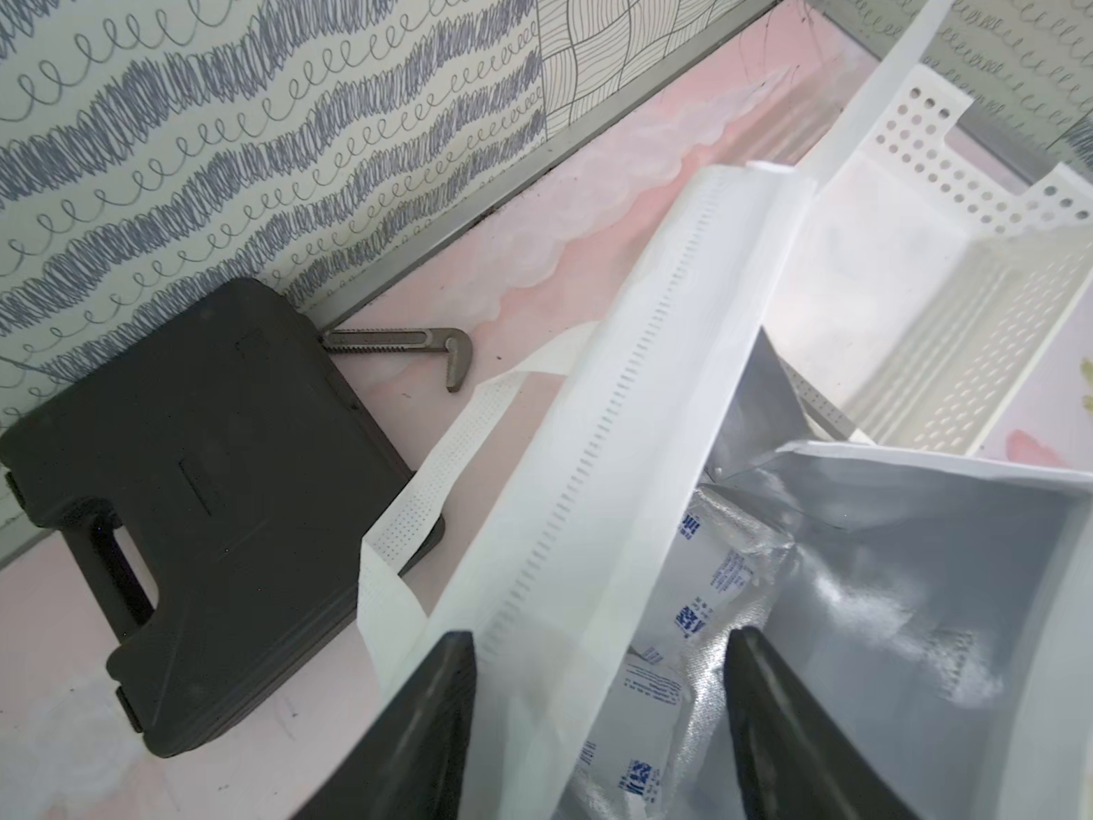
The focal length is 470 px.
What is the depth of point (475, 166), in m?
0.44
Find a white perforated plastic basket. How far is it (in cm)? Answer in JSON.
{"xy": [938, 273], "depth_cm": 43.9}
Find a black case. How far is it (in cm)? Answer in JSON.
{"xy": [215, 442], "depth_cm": 30.7}
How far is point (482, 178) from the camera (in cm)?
45.8
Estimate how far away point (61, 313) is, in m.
0.29
